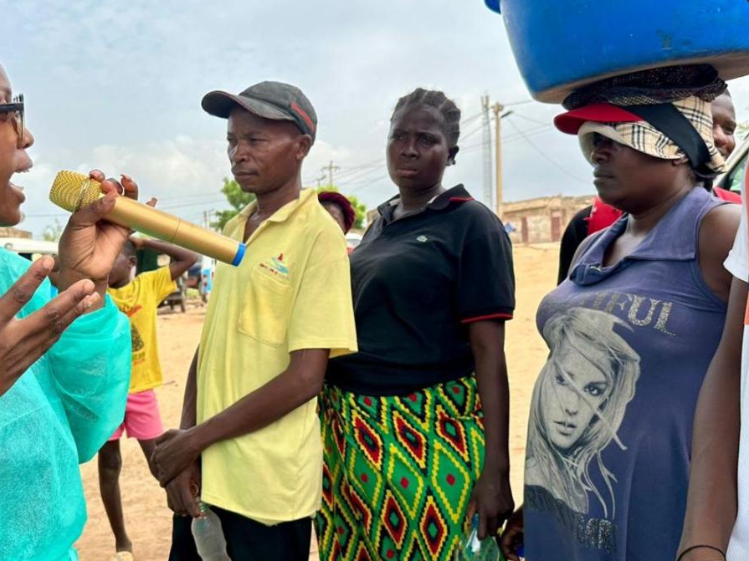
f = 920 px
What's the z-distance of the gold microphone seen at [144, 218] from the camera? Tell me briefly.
The camera is 42.9 inches from the gold microphone seen at [144, 218].
